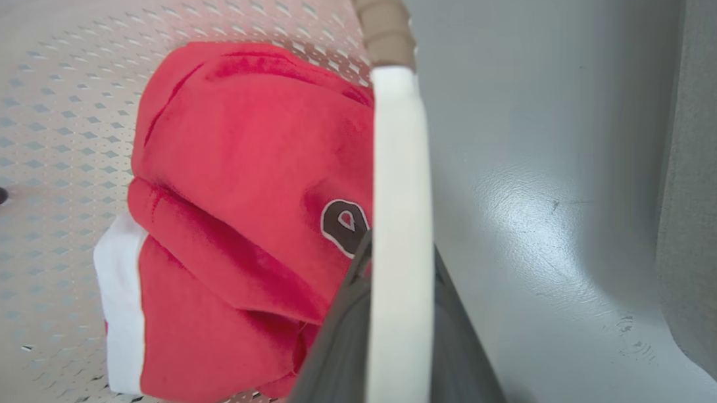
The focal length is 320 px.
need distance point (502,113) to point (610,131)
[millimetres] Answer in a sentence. The segment joining point (502,113) and point (610,131) has a length of 113 millimeters.
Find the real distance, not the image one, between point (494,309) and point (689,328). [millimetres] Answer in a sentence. The distance of point (494,309) from point (689,328) is about 184 millimeters.
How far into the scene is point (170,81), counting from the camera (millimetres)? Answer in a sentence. From the lens, point (170,81) is about 196 millimeters away.
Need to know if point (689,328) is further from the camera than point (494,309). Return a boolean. False
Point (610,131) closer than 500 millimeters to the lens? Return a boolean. True
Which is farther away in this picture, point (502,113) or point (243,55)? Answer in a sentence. Between point (243,55) and point (502,113), the one that lies farther from the camera is point (502,113).
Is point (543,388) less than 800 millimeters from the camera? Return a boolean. True
